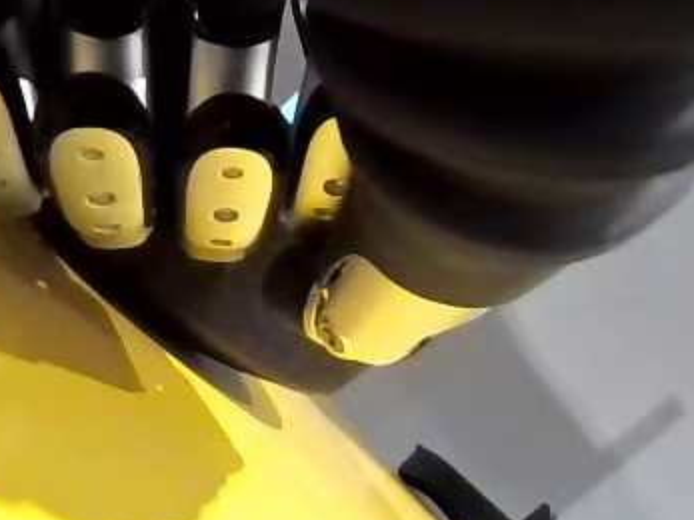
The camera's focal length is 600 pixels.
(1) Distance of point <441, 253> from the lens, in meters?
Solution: 0.090 m
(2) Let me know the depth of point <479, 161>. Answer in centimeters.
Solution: 6.7 cm
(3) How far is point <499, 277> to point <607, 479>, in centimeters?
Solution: 98.8 cm
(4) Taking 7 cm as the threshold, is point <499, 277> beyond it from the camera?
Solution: yes
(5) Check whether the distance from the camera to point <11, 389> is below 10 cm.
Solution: yes
